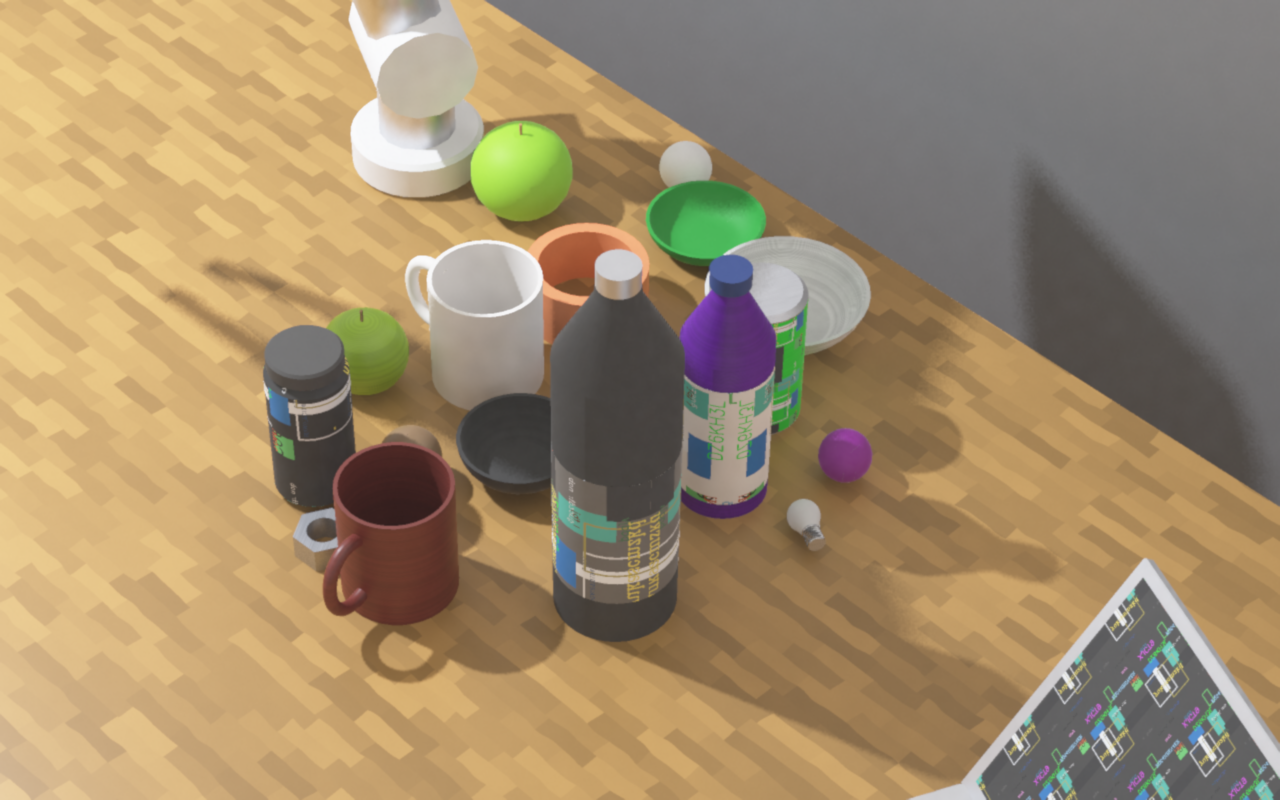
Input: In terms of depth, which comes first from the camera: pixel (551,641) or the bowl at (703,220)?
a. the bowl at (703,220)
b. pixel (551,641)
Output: b
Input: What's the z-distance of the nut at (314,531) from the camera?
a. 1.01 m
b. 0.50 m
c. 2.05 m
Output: c
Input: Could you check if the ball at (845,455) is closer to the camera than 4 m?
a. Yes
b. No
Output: a
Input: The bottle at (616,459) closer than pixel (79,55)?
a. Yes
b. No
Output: a
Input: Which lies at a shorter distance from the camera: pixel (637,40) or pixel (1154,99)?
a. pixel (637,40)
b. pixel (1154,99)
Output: b
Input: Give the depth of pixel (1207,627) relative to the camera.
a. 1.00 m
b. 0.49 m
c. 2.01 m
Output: c
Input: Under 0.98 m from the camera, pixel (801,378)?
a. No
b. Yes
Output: a
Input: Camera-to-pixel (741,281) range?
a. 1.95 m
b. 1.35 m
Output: a
